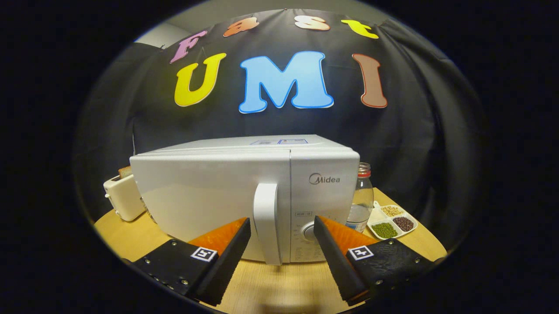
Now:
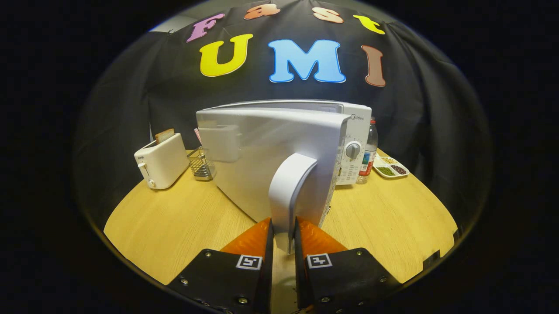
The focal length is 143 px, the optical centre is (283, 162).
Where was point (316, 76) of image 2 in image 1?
[294, 101]
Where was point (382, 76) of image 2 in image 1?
[382, 92]
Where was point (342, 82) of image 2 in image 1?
[329, 106]
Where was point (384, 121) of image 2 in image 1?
[388, 153]
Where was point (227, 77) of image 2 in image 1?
[197, 107]
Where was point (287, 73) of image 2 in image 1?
[259, 100]
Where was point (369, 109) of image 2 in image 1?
[352, 151]
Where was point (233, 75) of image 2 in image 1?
[203, 104]
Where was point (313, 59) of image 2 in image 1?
[291, 79]
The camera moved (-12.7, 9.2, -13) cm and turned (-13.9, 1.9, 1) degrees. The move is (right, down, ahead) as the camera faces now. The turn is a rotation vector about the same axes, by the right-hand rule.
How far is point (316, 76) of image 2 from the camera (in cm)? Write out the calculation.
Same point in image 1: (294, 101)
Lens distortion: too large to triangulate
Depth by eye ≈ 52.2 cm
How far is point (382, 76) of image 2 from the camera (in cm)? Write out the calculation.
Same point in image 1: (382, 92)
Lens distortion: too large to triangulate
Depth by eye ≈ 46.3 cm
